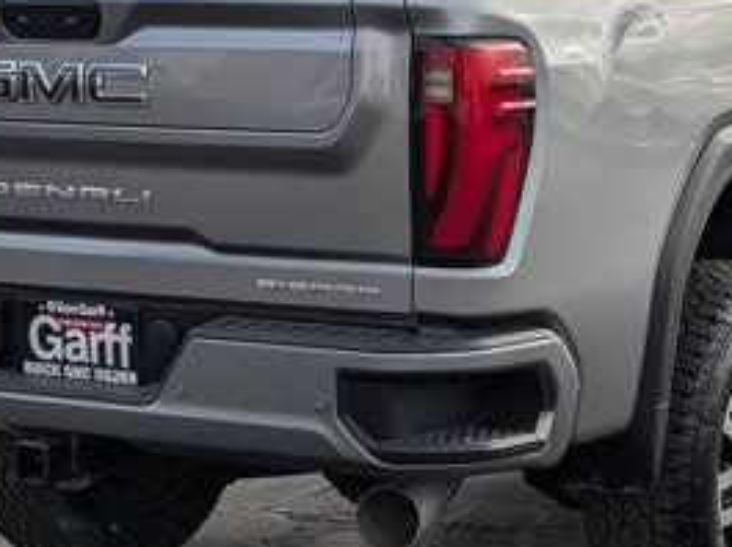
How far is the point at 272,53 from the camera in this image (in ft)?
13.6

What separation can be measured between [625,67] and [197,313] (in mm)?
979

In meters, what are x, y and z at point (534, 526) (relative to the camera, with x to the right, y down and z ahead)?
(0.47, 0.70, 6.08)

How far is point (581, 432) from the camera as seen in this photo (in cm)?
429

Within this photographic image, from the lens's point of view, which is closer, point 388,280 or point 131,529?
point 388,280

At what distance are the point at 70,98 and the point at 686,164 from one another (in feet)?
4.14

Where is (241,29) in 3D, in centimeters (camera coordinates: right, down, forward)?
(-24, -47, 419)

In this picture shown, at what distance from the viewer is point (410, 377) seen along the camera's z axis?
4.06 meters

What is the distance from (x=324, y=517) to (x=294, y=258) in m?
2.16

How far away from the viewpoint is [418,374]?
13.3 ft

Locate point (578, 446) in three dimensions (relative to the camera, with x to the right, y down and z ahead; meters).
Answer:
(0.43, 0.35, 4.40)

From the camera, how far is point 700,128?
448cm

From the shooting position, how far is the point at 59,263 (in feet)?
14.7

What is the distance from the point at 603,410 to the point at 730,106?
28.8 inches

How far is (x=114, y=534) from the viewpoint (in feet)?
18.6

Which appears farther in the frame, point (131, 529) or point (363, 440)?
point (131, 529)

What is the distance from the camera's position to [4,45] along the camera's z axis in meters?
4.52

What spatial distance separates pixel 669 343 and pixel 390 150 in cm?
80

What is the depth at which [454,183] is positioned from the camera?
404 cm

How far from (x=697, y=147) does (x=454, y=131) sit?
0.70 metres

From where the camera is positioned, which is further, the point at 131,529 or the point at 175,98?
the point at 131,529
